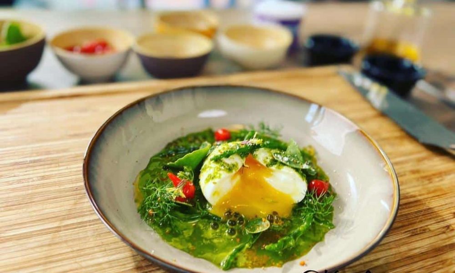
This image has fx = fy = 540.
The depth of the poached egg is 426 millimeters.
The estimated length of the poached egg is 84 millimeters.
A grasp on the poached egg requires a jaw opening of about 53 millimeters.
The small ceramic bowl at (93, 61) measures 82 millimeters across.
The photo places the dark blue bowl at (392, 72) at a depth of 642 millimeters.
